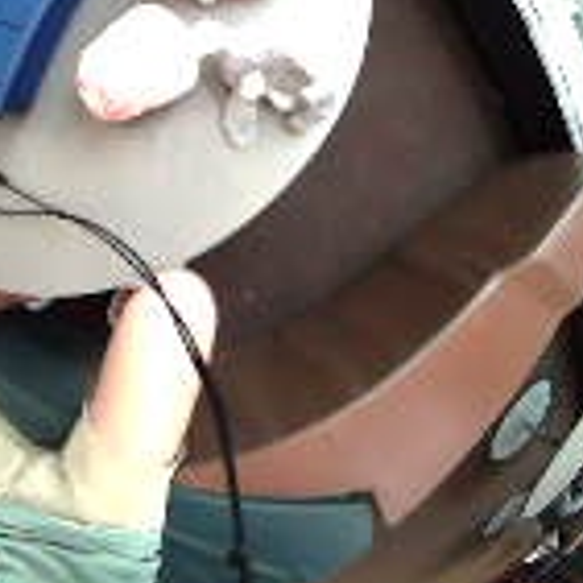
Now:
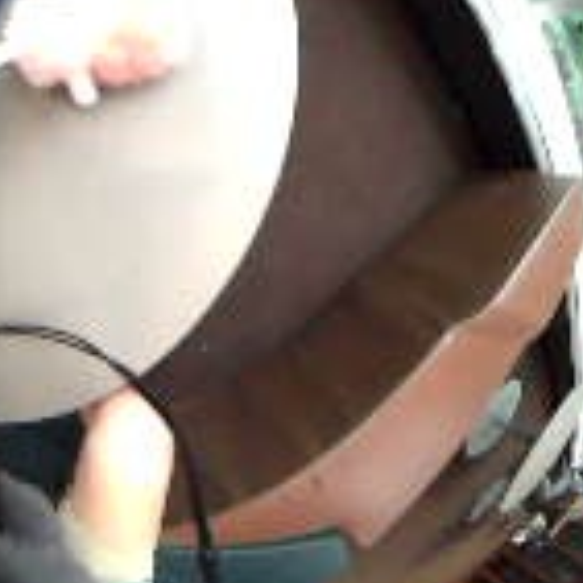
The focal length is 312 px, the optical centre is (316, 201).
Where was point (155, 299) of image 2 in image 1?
[239, 172]
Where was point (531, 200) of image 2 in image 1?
[567, 171]
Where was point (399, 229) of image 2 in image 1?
[440, 200]
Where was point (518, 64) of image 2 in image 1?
[554, 53]
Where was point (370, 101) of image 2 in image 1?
[417, 78]
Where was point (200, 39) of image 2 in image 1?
out of view
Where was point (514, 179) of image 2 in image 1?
[551, 157]
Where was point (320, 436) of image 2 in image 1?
[358, 376]
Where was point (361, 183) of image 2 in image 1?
[407, 152]
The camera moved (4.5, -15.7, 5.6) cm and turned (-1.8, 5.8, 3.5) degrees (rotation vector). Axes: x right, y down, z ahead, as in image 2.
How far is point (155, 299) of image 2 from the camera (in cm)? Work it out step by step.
Same point in image 1: (239, 172)
Lens distortion: too large to triangulate
Depth by eye ~ 32.8 cm
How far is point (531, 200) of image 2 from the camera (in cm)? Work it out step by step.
Same point in image 1: (567, 171)
Lens distortion: too large to triangulate
Depth by eye ~ 83.4 cm
